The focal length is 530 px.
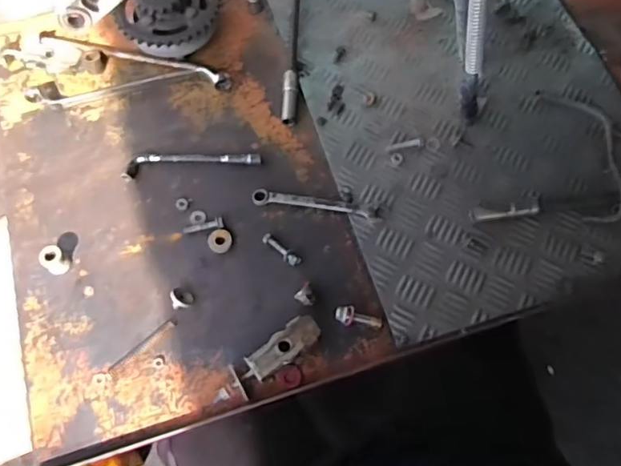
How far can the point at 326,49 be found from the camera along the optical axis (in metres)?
0.720

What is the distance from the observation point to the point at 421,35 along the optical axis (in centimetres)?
72.6

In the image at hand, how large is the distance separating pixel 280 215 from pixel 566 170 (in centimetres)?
36.1

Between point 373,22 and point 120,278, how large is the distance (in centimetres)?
48.4

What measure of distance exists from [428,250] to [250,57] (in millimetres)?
359

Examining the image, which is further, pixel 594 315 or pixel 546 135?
pixel 594 315

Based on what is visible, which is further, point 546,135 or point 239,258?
point 546,135

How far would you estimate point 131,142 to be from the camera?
2.214 ft

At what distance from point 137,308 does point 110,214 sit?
0.125 m

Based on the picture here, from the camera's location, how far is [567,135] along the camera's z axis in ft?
2.218

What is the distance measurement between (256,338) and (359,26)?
45.2 centimetres

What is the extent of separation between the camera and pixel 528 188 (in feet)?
2.101

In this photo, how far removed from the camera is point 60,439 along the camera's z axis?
54.0cm

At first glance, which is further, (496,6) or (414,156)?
(496,6)

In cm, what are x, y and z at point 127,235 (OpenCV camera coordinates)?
(-21.7, 0.2, 62.5)

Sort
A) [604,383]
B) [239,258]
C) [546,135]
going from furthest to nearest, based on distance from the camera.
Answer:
[604,383] → [546,135] → [239,258]

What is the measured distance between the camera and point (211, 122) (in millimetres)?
688

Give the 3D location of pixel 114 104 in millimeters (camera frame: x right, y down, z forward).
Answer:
(-259, -170, 694)

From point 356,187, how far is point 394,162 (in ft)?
0.203

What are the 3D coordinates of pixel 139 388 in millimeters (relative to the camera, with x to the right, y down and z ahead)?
(-181, 165, 560)

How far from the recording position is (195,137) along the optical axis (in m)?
0.679

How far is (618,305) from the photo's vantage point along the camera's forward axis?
3.295ft

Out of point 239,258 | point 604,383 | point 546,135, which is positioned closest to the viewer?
point 239,258
